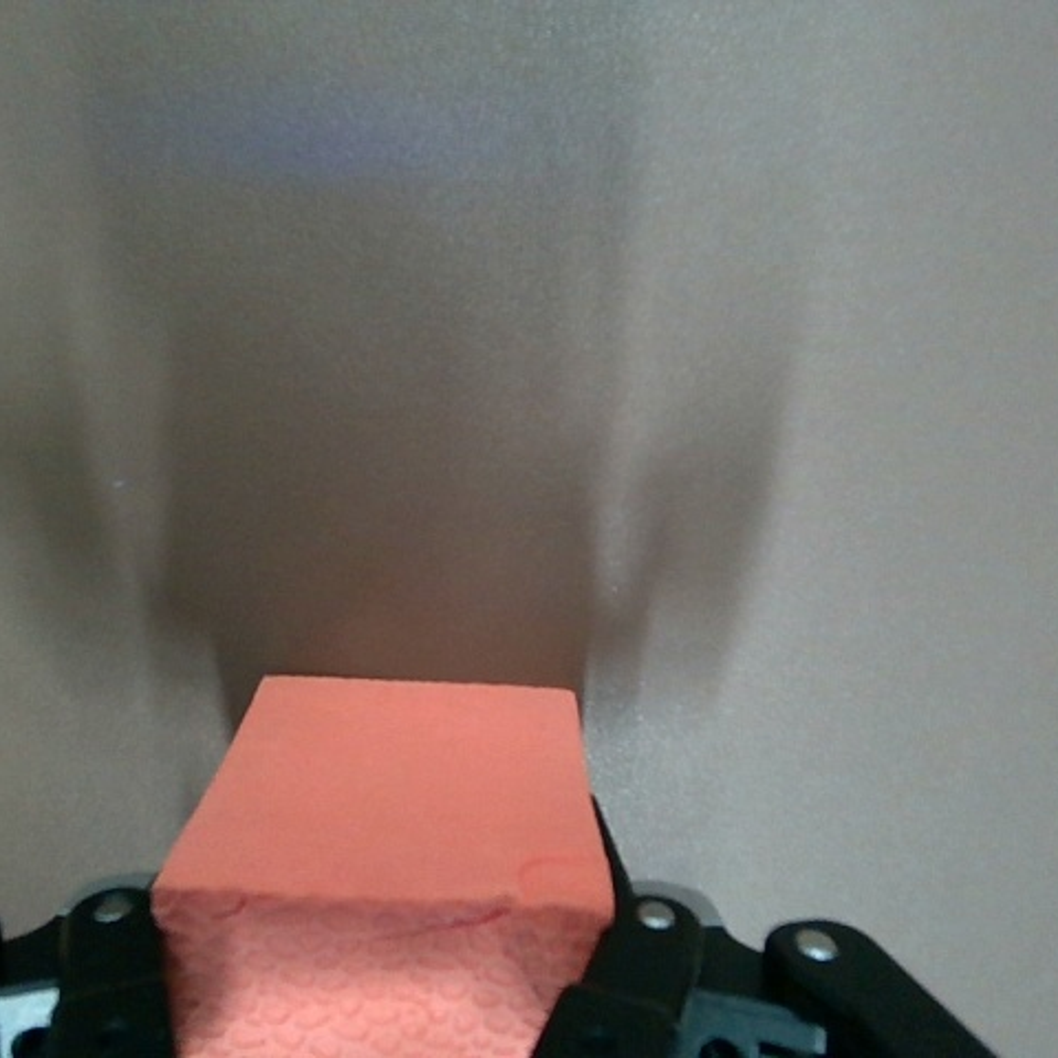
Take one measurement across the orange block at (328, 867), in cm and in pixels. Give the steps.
Actual size ≈ 5.8 cm
Edge pixels: (164, 867), (607, 867)
Size in the image = 607 - 164 = 443 px
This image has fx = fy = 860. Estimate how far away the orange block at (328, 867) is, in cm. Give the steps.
Depth = focal length · actual size / size in the image = 860 · 5.8 / 443 = 11.3 cm
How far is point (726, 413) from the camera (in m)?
0.14
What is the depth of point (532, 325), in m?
0.14
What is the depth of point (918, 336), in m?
0.14
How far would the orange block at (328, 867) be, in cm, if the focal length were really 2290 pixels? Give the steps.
Depth = focal length · actual size / size in the image = 2290 · 5.8 / 443 = 30.0 cm
